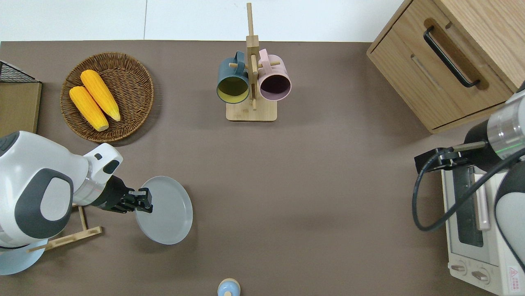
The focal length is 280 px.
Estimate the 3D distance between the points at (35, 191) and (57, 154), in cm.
8.0
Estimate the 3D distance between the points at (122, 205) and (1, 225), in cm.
26.0
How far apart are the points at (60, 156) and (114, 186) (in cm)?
13.3
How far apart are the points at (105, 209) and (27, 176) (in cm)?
19.3
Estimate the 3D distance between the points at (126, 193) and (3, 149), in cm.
24.1
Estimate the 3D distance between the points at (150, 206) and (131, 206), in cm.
5.9
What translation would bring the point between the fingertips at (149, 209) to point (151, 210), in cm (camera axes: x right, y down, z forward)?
0.9, 0.2, -0.9
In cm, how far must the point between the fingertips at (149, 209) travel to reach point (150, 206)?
2.5
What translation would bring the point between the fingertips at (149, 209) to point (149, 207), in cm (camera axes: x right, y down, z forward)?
1.0, -0.8, -2.5
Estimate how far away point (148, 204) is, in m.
0.720
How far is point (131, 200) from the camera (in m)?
0.655
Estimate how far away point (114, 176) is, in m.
0.617
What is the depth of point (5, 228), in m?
0.416
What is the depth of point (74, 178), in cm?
51.8
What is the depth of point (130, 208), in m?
0.692
